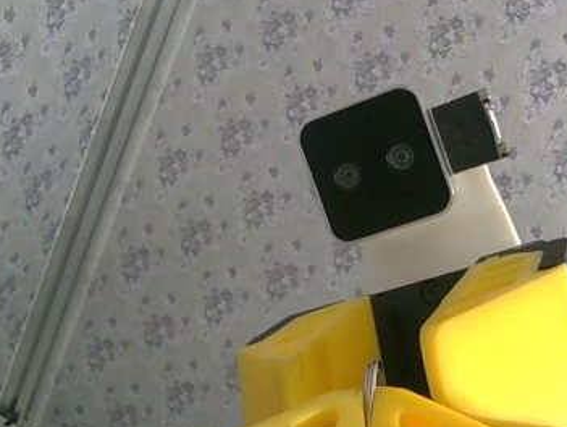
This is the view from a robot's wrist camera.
Query: Range to the spot at (x=230, y=15)? (in inches) Leave out the unit.
Result: 28.3
Query: Need depth of the spot at (x=517, y=398) from the camera. (in inches) Leave out the unit.
Result: 4.2
Query: Could you work out the distance between the spot at (x=133, y=296) and the spot at (x=120, y=215)? (in inches) Leave out the unit.
Result: 4.0
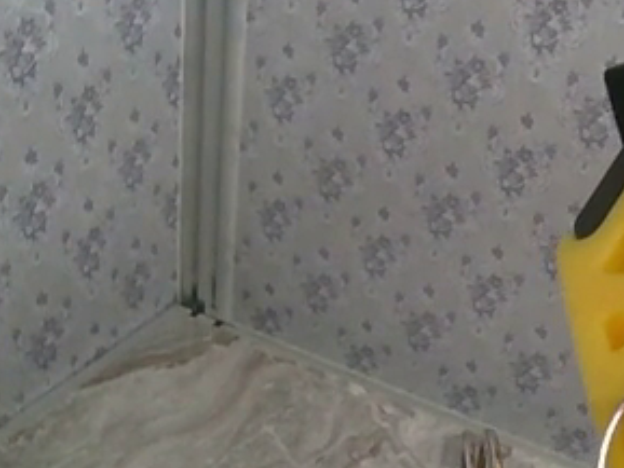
Query: Range to the spot at (x=147, y=175)? (in inches) Leave out the unit.
Result: 32.5
Query: Need depth of the spot at (x=404, y=242) from the camera. (in inches) Leave out the unit.
Result: 31.9
Query: Could you work out the distance between the spot at (x=299, y=223) and the spot at (x=98, y=225)? (in inches) Leave out the unit.
Result: 7.4
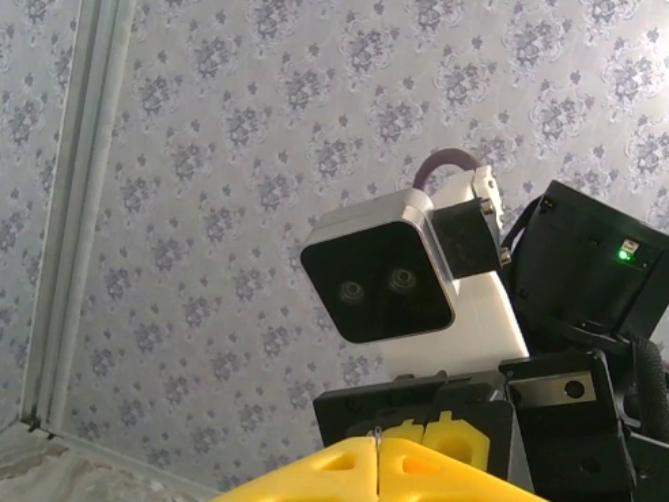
Query: Range to the spot at (x=176, y=384)? (in inches) Leave out the unit.
Result: 30.7
Query: Need depth of the spot at (x=461, y=407) from the camera. (in inches) Leave out the unit.
Result: 6.2
Query: Could you work out the distance between the spot at (x=528, y=289) and the spot at (x=176, y=384)? (in inches) Leave out the unit.
Result: 25.8
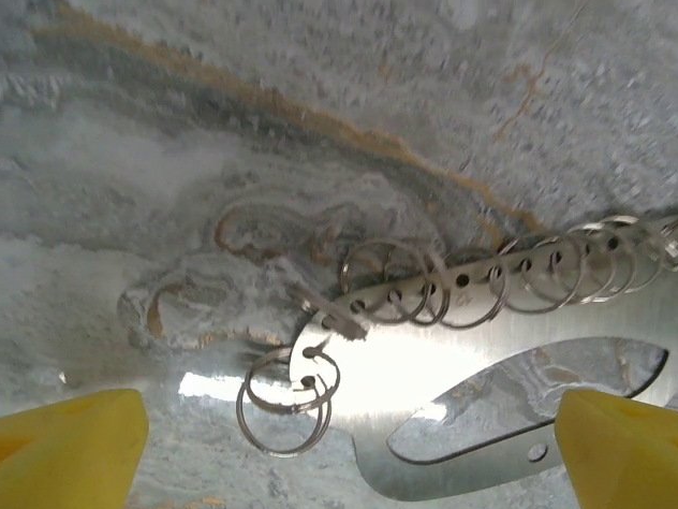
Query: Range to the spot at (x=98, y=199)? (in inches) Leave out the unit.
Result: 3.6
Query: Need depth of the spot at (x=80, y=308) from the camera. (in inches) Leave out the unit.
Result: 3.8
Query: Could you work out the distance between the spot at (x=187, y=144) and the spot at (x=427, y=488)? (in inches) Leave out the unit.
Result: 4.9
